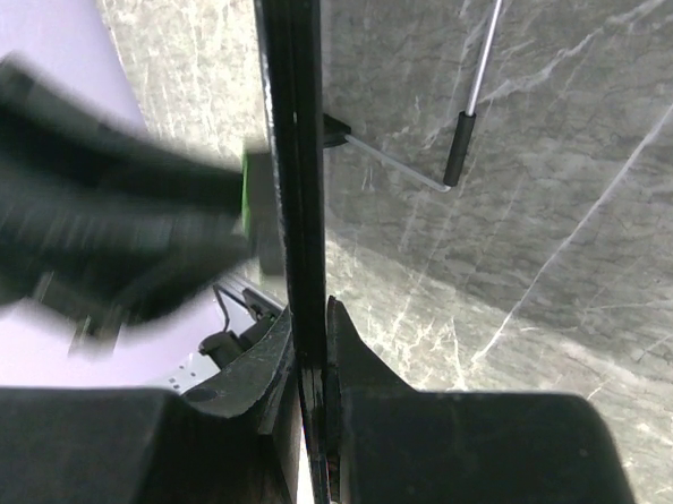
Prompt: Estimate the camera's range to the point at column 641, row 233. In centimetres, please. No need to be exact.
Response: 23 centimetres

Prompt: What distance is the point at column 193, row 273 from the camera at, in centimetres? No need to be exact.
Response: 19 centimetres

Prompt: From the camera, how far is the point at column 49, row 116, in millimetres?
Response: 170 millimetres

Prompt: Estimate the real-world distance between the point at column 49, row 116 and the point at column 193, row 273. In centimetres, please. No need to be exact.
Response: 8 centimetres

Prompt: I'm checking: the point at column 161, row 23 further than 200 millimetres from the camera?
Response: yes

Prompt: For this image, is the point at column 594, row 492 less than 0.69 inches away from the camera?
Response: no

